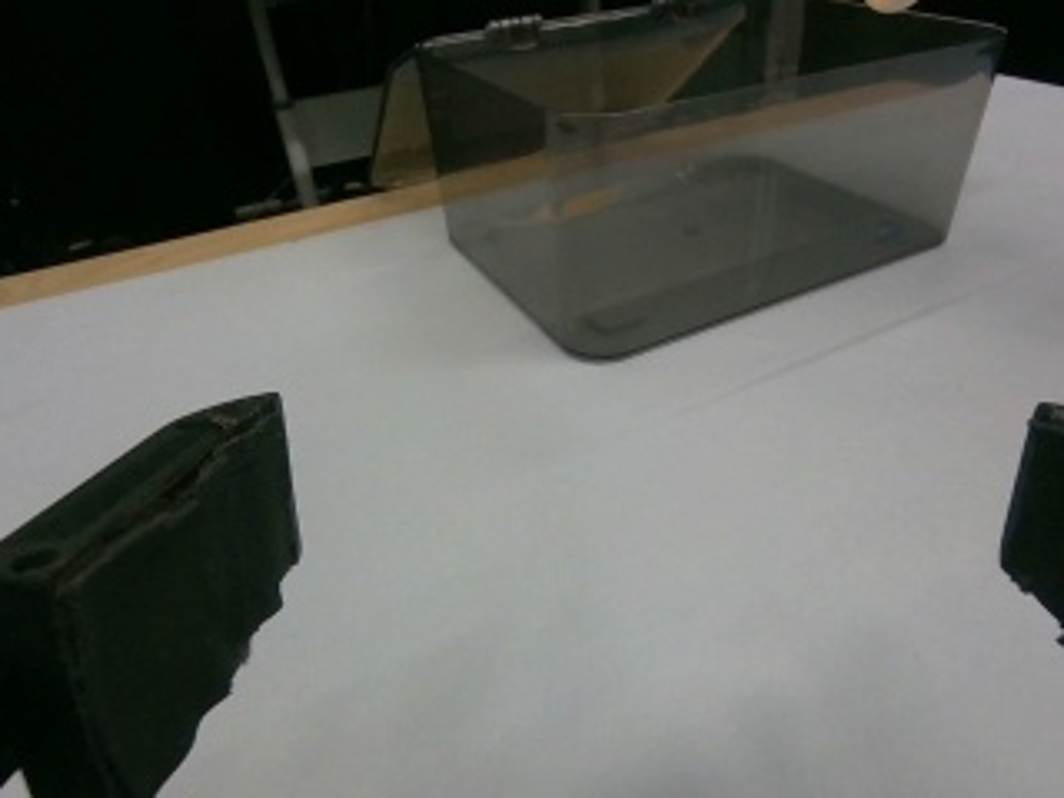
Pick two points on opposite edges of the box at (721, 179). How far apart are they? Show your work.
Real span ~ 35.1 cm
Edge pixels: (377, 179), (962, 179)
Apparent span = 962 - 377 = 585 px
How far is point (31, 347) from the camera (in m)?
0.327
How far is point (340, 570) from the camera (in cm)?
21.5
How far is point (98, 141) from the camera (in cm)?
154.6
